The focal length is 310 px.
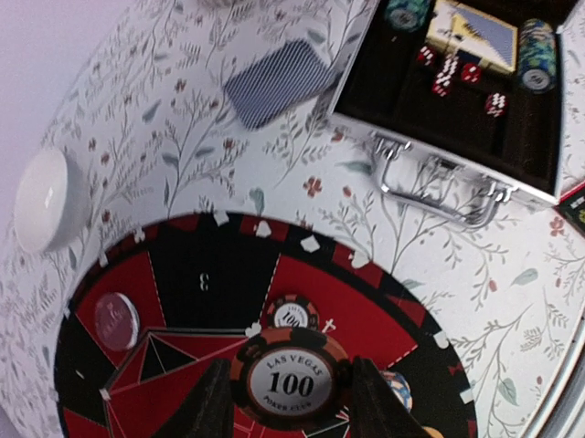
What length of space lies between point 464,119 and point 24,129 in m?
0.566

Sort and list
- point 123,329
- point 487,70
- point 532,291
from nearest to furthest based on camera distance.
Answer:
1. point 532,291
2. point 487,70
3. point 123,329

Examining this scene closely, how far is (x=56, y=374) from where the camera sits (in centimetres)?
28.8

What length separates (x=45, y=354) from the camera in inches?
11.76

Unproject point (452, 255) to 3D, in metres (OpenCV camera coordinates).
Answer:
(0.130, 0.033, 0.226)

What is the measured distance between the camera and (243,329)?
24.9 centimetres

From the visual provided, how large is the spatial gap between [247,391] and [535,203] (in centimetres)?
25.5

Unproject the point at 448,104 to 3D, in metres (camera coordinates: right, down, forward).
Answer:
(0.142, -0.100, 0.244)

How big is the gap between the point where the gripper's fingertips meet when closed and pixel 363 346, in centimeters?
15.3

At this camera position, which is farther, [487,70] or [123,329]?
[123,329]

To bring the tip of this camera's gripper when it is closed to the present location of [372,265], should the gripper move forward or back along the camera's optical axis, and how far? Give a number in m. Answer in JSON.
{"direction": "forward", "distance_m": 0.143}

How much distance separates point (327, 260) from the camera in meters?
0.246

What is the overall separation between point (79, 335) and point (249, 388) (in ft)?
1.044

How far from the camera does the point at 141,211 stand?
298 mm

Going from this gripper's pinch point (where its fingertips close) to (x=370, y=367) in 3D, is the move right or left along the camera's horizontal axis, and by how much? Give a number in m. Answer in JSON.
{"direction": "right", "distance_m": 0.024}

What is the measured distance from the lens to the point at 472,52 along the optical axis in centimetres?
22.6

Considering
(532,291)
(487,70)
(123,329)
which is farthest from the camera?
(123,329)

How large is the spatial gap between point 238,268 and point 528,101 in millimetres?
316

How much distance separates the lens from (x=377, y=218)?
0.246m

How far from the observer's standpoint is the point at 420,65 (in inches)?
9.61

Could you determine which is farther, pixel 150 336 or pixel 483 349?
pixel 150 336

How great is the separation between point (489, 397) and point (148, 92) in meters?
0.474

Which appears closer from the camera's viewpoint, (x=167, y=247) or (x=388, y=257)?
(x=388, y=257)

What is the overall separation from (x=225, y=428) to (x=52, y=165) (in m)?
0.353

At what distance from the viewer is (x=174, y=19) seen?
355mm

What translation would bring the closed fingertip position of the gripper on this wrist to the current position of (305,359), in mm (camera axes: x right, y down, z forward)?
(4, -9, -7)

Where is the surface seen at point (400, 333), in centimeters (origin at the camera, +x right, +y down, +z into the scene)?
(8.6, 9.2, 22.1)
